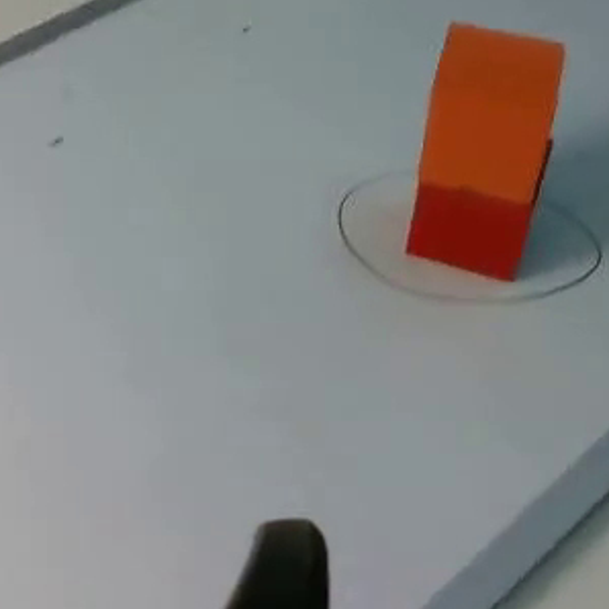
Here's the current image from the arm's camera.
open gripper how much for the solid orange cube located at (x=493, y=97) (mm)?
~50 millimetres
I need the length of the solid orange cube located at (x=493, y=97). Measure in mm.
~107 millimetres
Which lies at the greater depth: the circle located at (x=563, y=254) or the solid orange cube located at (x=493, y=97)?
The circle
